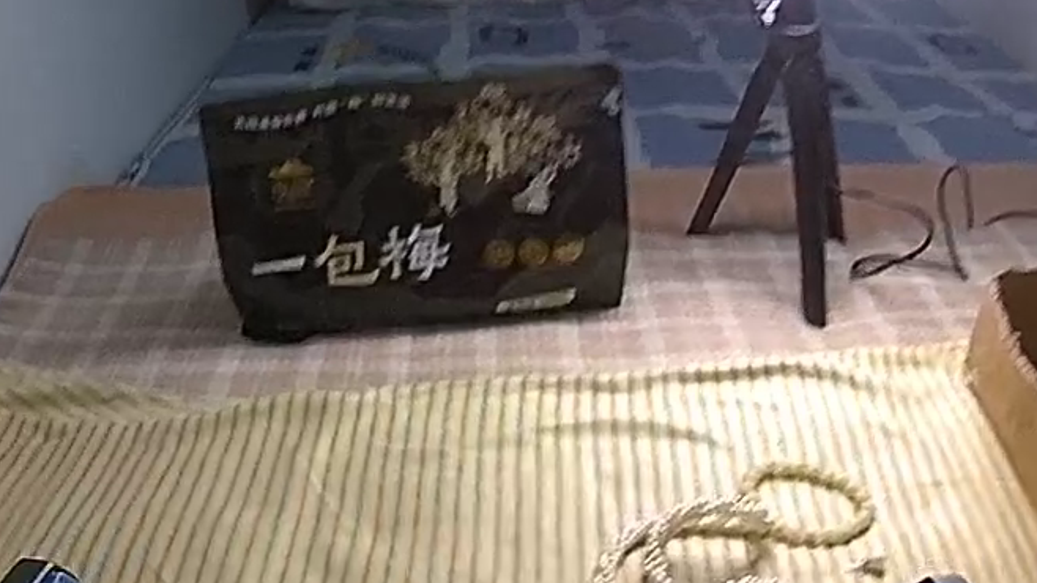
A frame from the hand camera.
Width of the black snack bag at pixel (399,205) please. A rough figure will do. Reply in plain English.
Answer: The black snack bag at pixel (399,205): about 6 inches.
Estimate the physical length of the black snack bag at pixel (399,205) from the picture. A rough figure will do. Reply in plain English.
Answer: Around 9 inches long.
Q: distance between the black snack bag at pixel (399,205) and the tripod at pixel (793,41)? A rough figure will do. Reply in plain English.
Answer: About 10 inches, straight-line.
